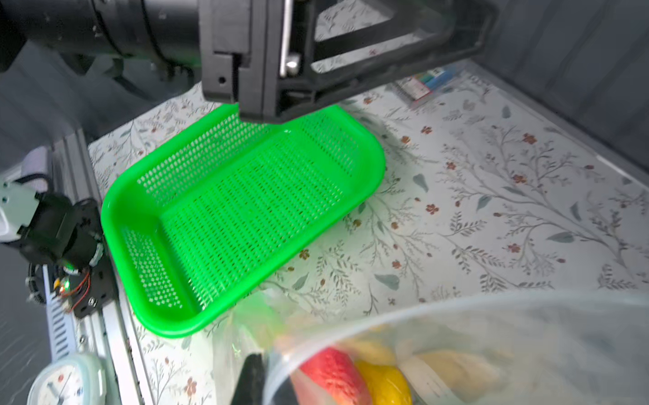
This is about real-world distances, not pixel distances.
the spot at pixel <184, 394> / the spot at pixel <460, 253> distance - 41.1 centimeters
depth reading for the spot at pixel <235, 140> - 51.7 centimeters
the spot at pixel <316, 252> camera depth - 46.6 centimeters
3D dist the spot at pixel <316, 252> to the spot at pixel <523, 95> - 43.4 centimeters
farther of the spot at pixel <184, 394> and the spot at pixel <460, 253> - The spot at pixel <460, 253>
